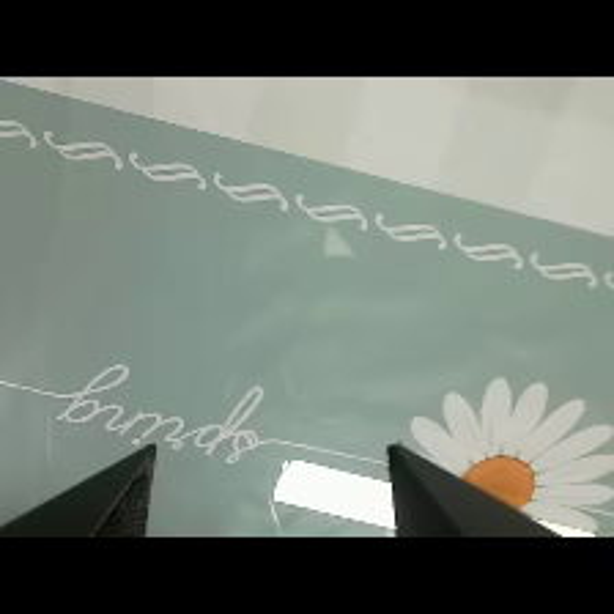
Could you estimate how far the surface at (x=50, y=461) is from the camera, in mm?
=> 327 millimeters
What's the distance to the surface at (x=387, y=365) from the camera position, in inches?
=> 12.2 inches
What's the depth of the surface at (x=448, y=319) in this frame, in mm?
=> 301 millimeters
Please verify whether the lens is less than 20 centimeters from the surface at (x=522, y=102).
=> no
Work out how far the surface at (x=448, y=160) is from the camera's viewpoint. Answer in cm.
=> 27.1 centimeters
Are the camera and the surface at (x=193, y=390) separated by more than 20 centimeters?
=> yes
